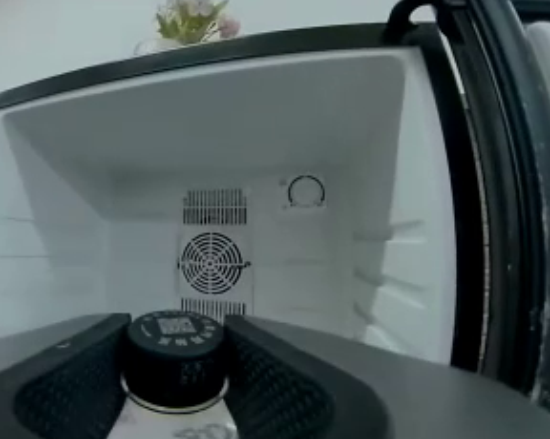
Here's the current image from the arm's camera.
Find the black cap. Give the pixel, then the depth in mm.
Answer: x=174, y=363, 85 mm
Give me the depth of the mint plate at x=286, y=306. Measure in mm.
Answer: not in the image
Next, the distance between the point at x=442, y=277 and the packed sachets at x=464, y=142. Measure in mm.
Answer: not visible
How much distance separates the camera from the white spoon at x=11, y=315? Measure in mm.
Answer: not visible
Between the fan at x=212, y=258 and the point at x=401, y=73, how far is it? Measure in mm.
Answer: 295 mm
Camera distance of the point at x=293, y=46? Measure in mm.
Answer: 180 mm
